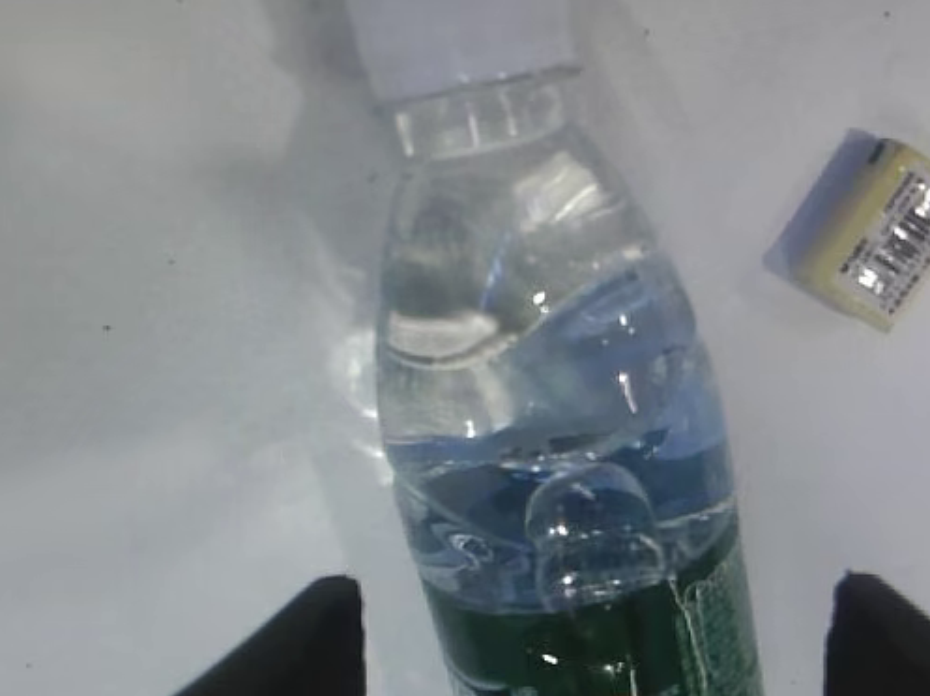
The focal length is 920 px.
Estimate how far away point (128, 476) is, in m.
0.187
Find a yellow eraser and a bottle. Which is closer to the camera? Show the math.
Yellow eraser: at (878, 231), depth ≈ 17.7 cm
Bottle: at (564, 468), depth ≈ 14.0 cm
Compare the depths: 14.0 < 17.7
Answer: bottle
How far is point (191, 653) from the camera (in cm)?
20.4
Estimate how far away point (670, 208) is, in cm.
18.2
